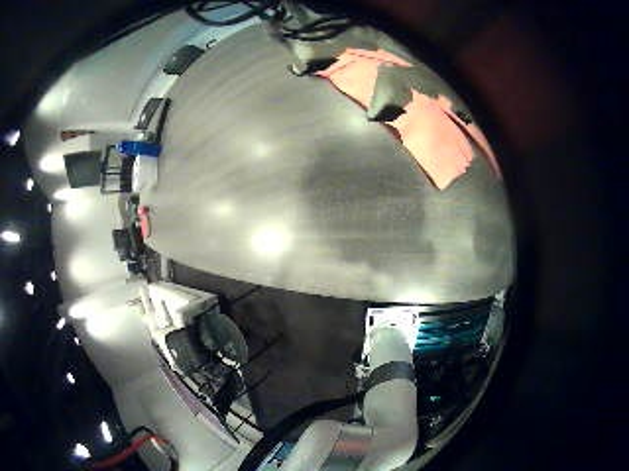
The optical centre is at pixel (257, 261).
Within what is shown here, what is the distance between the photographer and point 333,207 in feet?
0.686

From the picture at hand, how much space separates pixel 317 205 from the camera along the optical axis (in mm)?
223

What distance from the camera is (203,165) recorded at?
37.0 centimetres

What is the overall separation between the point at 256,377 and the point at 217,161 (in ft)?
7.872

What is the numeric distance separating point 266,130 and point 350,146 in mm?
172

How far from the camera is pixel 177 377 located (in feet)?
6.246

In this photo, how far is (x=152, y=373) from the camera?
2868 millimetres

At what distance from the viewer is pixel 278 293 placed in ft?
4.078

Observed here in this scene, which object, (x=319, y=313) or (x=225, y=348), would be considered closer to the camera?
(x=319, y=313)

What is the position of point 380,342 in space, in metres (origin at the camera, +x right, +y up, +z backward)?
(0.253, -0.166, -0.216)

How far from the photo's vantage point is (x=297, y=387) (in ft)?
4.407

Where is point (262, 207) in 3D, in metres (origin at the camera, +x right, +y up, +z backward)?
(0.013, 0.111, -0.287)

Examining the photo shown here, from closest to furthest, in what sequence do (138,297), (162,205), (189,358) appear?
1. (162,205)
2. (189,358)
3. (138,297)

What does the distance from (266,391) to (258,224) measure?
8.030 ft

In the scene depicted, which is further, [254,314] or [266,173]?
[254,314]

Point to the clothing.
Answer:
(413, 103)

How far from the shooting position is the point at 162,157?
0.546m

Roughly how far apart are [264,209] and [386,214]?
21.5 centimetres
